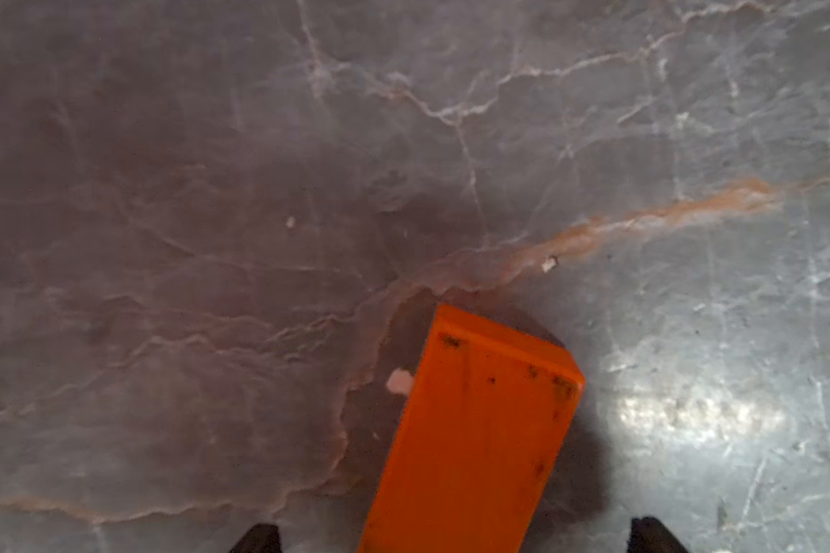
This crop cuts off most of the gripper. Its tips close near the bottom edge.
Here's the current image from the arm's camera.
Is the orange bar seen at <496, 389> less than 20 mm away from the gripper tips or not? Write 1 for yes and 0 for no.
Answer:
0
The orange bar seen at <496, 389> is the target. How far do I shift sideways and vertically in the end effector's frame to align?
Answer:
right by 7 mm, up by 32 mm
